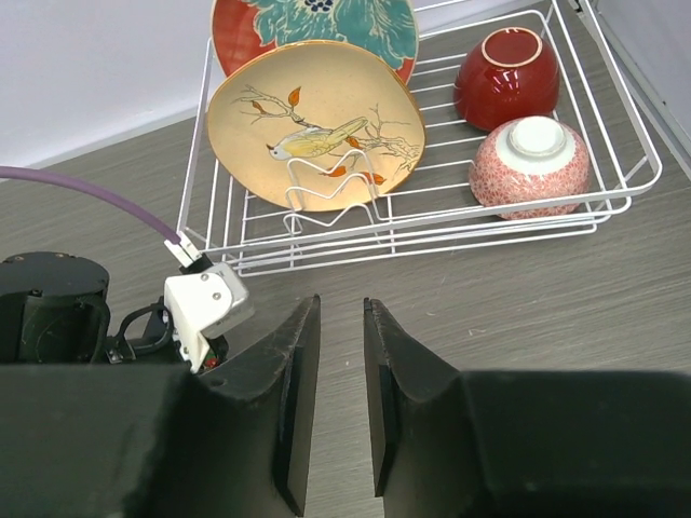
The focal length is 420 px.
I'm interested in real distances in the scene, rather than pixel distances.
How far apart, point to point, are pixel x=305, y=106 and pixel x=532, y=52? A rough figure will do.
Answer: 24 centimetres
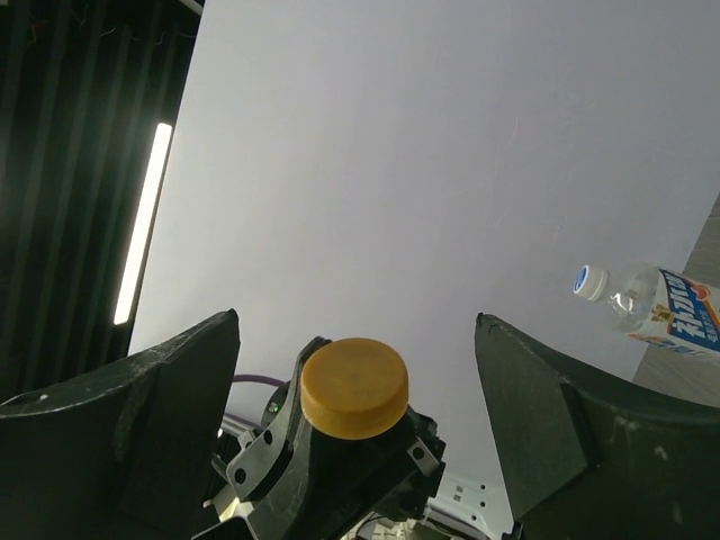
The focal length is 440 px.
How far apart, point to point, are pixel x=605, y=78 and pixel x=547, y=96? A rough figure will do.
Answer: 9 centimetres
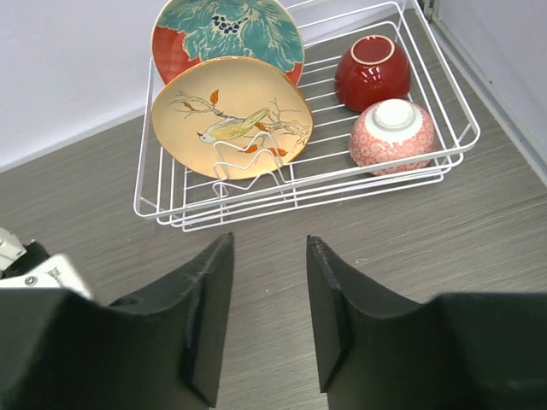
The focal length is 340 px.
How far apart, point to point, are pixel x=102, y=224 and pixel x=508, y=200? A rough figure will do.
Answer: 60 centimetres
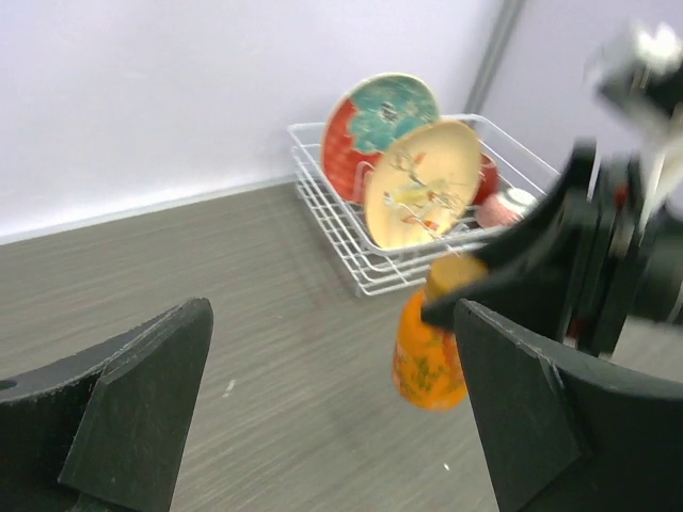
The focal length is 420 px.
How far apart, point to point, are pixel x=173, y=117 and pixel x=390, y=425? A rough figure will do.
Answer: 50 centimetres
